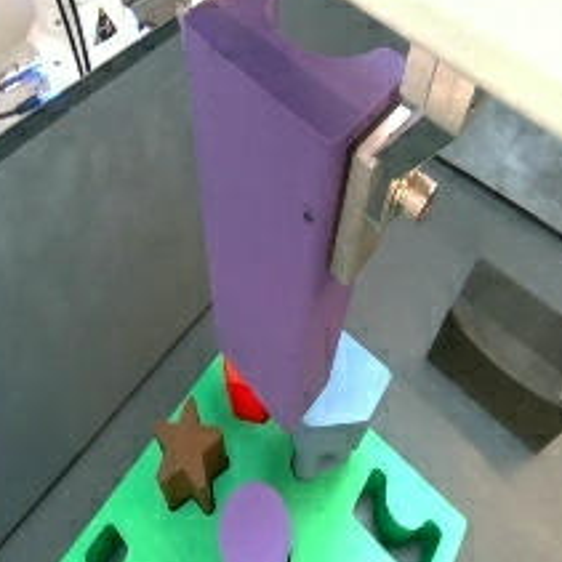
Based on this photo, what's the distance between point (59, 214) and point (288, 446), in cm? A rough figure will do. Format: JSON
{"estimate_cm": 26}

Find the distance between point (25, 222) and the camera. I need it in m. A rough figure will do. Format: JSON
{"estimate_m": 0.36}

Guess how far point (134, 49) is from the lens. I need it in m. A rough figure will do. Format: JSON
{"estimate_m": 0.45}

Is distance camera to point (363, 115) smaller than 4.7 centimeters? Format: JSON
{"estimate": false}

